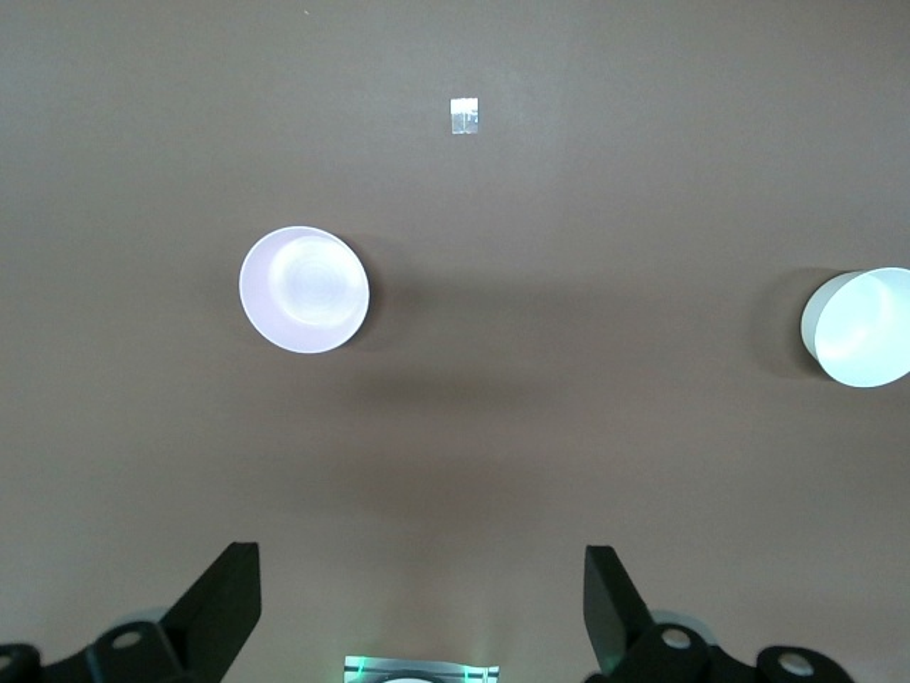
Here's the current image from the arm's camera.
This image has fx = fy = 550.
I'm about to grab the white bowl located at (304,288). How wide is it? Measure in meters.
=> Around 0.119 m, I'd say.
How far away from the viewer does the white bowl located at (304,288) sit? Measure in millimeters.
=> 550 mm.
